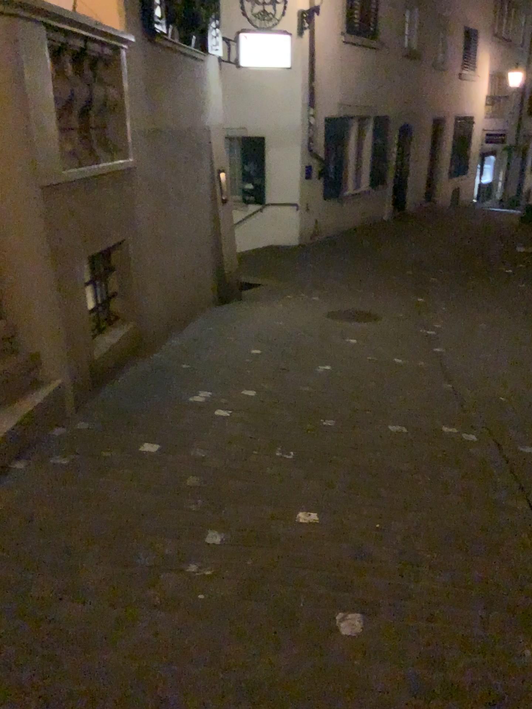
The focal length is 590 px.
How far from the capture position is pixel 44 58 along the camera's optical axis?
10.4ft

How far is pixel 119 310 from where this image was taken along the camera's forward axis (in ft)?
15.5

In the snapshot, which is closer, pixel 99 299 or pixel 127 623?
pixel 127 623

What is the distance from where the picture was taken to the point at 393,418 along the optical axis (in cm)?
387

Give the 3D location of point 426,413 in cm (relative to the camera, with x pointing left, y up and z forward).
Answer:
(-110, -45, 399)

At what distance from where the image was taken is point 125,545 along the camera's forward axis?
2.35 metres

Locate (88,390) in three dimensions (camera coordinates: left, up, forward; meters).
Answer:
(1.21, -0.30, 4.01)

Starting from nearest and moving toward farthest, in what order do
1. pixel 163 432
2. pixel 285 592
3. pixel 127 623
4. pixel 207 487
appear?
pixel 127 623
pixel 285 592
pixel 207 487
pixel 163 432

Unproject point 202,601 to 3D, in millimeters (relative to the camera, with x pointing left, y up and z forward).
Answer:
(219, -891, 2053)

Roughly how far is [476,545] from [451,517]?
220 mm

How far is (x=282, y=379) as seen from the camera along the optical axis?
4.52 metres

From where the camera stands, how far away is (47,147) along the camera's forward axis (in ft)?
10.5

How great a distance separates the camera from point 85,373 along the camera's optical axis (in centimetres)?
394

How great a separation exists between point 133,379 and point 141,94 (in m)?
2.30

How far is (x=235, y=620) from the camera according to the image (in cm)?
197

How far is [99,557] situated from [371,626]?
1.05 metres

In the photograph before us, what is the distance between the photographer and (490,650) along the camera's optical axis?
1.90 meters

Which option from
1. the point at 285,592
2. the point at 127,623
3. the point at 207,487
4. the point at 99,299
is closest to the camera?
the point at 127,623

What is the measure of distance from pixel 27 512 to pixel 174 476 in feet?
2.30

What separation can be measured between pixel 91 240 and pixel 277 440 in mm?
1843

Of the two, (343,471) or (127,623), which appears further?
(343,471)

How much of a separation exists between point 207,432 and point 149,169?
8.45 feet

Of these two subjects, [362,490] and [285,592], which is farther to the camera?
[362,490]
